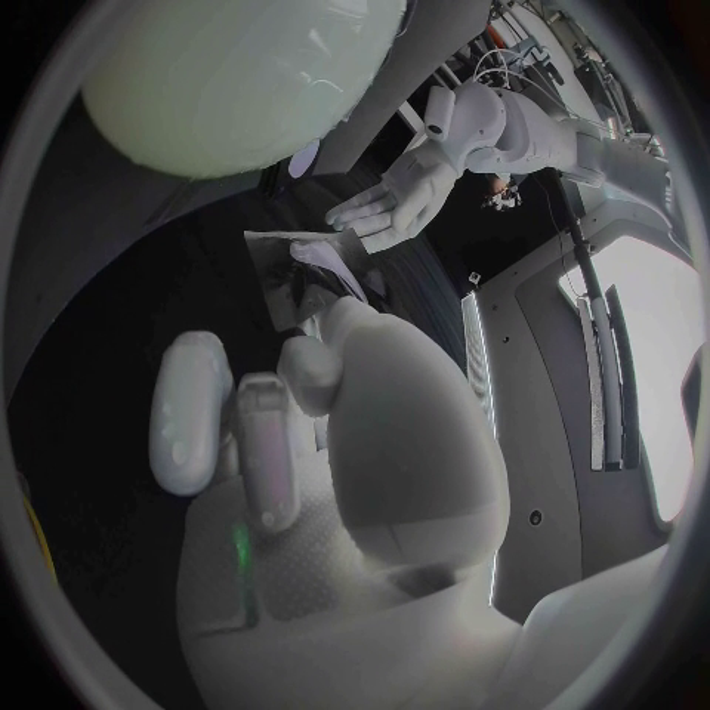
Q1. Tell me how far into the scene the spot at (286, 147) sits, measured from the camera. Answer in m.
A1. 0.074 metres.

